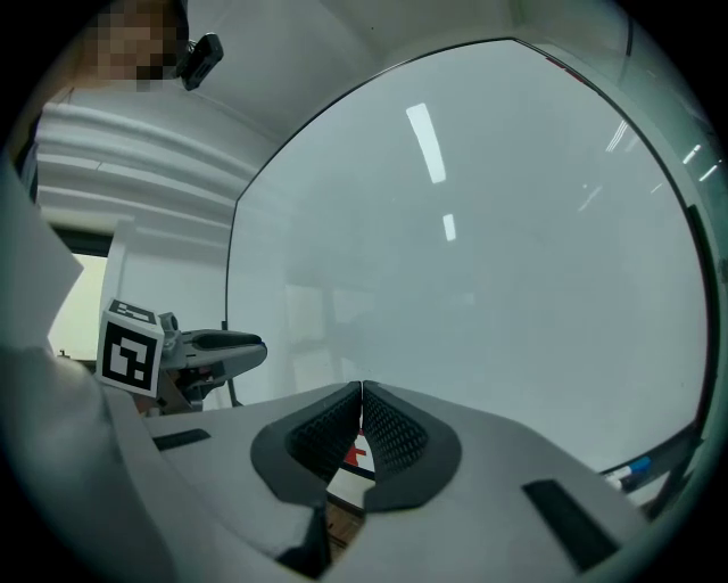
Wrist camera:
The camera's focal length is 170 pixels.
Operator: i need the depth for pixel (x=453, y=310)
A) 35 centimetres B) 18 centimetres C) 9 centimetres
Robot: B
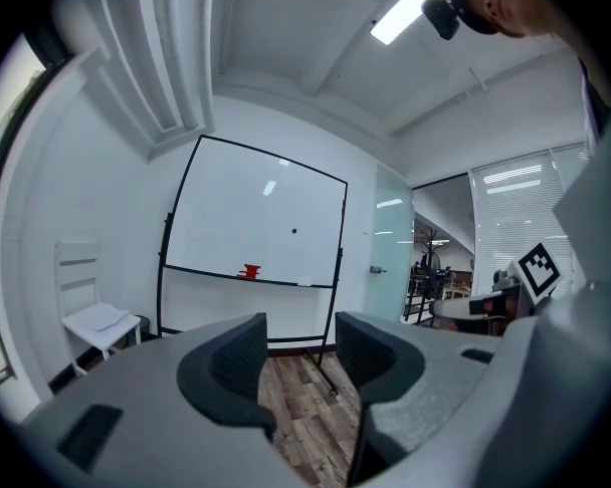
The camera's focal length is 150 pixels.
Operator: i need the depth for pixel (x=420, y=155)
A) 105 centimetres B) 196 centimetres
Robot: B
